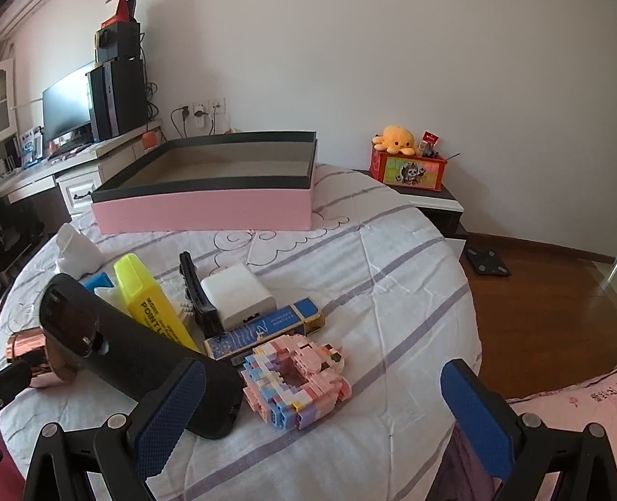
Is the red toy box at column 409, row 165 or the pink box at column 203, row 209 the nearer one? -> pink box
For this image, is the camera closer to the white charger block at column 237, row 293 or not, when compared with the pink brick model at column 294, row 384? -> no
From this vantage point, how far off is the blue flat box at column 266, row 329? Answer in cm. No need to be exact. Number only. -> 17
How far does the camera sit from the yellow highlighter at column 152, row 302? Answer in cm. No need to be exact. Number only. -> 15
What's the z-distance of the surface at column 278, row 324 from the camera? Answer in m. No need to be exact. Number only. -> 0.17
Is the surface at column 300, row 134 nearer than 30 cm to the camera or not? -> no
